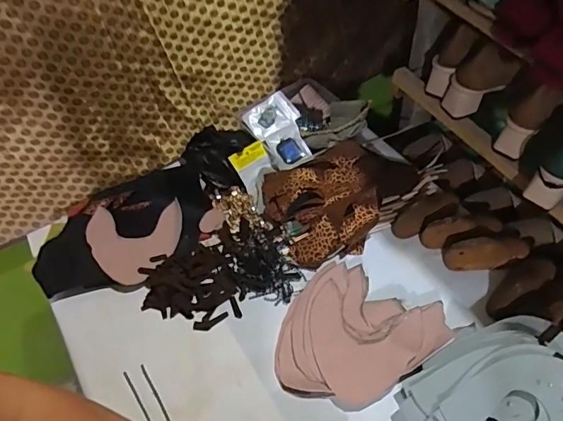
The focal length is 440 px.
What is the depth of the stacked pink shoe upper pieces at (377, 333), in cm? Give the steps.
Edges: (278, 333), (453, 333)
Physical span ≈ 25.8 cm
Apparent span = 453 - 278 = 175 px
Distance from the camera = focal length * physical span / apparent span = 440 * 25.8 / 175 = 64.9 cm
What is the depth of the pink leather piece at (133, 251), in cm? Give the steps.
Edges: (85, 233), (180, 233)
Physical span ≈ 16.7 cm
Apparent span = 180 - 85 = 95 px
Distance from the camera = focal length * physical span / apparent span = 440 * 16.7 / 95 = 77.3 cm
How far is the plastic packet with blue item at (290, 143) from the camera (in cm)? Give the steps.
Edges: (277, 131), (296, 165)
Physical span ≈ 7.7 cm
Apparent span = sqrt((296 - 277)^2 + (165 - 131)^2) = 39 px
Distance from the camera = focal length * physical span / apparent span = 440 * 7.7 / 39 = 86.9 cm
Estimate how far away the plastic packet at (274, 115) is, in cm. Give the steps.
Edges: (250, 132), (295, 106)
Physical span ≈ 10.4 cm
Apparent span = sqrt((295 - 250)^2 + (132 - 106)^2) = 52 px
Distance from the camera = focal length * physical span / apparent span = 440 * 10.4 / 52 = 88.0 cm
